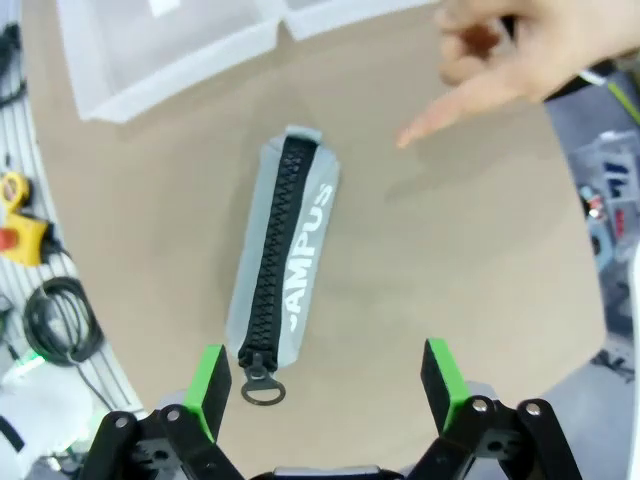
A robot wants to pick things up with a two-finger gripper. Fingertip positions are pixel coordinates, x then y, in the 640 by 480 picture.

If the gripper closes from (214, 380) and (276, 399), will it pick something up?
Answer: No

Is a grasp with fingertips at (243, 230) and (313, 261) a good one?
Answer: Yes

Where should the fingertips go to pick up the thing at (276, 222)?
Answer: [[229, 280], [310, 323]]

